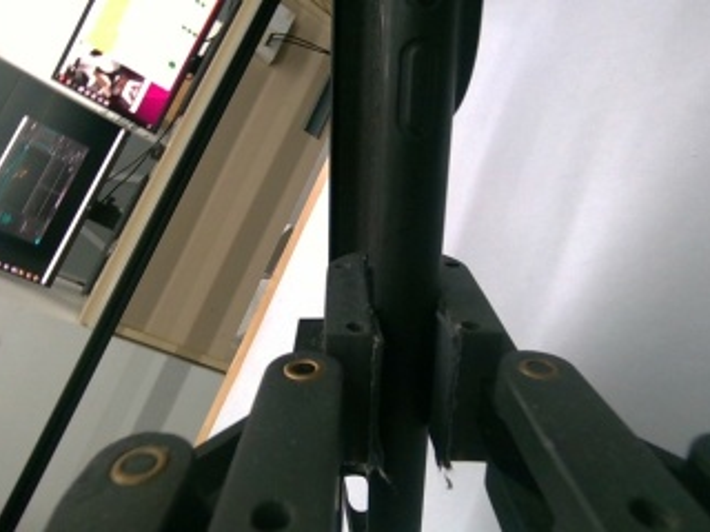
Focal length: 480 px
**Question:** What depth does the camera see point (464,260) at? Use a full sentence.
**Answer:** The picture puts point (464,260) at a depth of 25 centimetres.

**Question:** Is the case at (396,167) nearer to the camera than point (242,182), or the other way round? Use a full sentence.
**Answer:** Looking at point (242,182) and the case at (396,167), what sits nearer the lens is the case at (396,167).

**Question:** Guess how far point (431,395) is from the lens. Use a full sentence.
**Answer:** The camera is separated from point (431,395) by 9 centimetres.

**Question:** Measure how far point (171,185) and the case at (396,167) are from each other. Use a full sentence.
**Answer:** The Euclidean distance from point (171,185) to the case at (396,167) measures 109 centimetres.

**Question:** Depth estimate for point (171,185), please. Use a full sentence.
**Answer:** Point (171,185) is at a depth of 107 centimetres.

